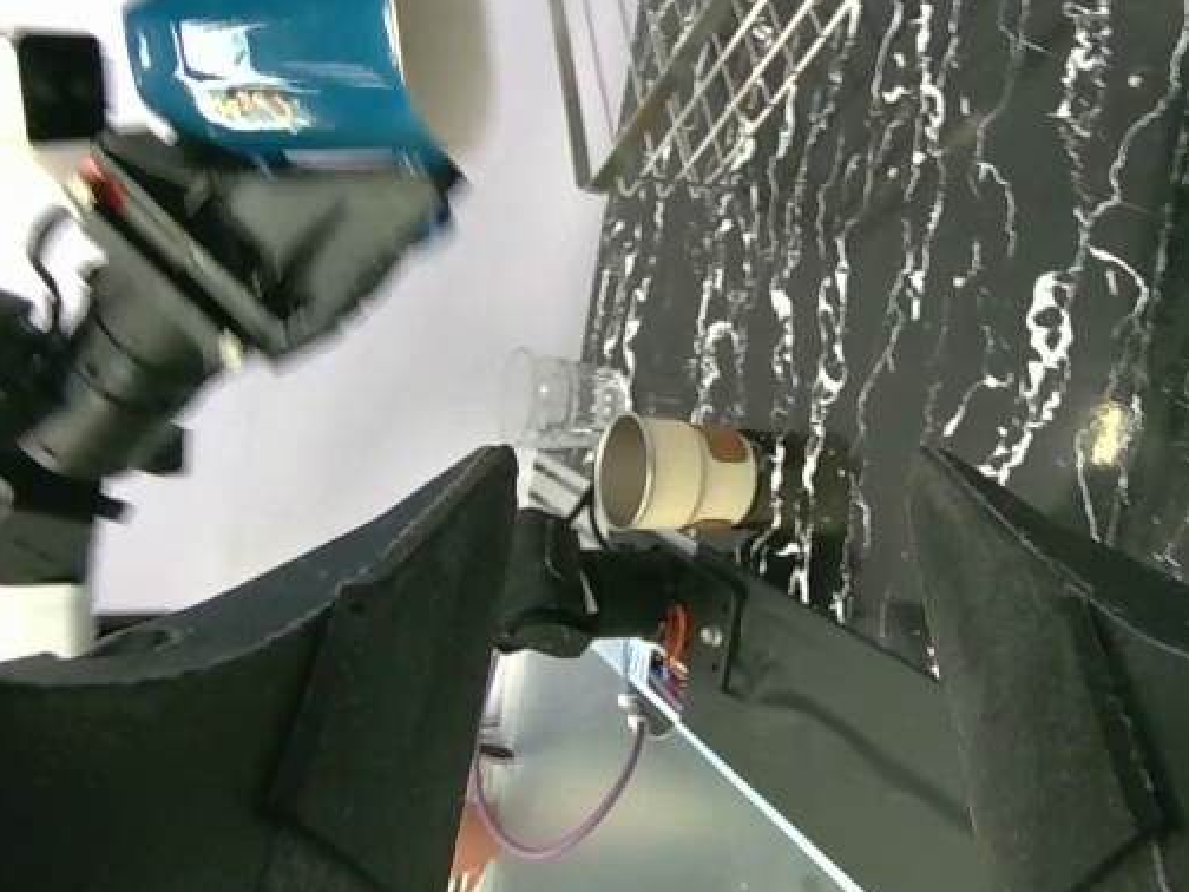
Prompt: Which half, bottom or top, does the blue cup seen at (317, 41) occupy after the frame is given a three-quarter turn clockwise?
Response: bottom

Prompt: If this photo were flipped left to right, which half would the blue cup seen at (317, 41) appear in, left or right?
Response: right

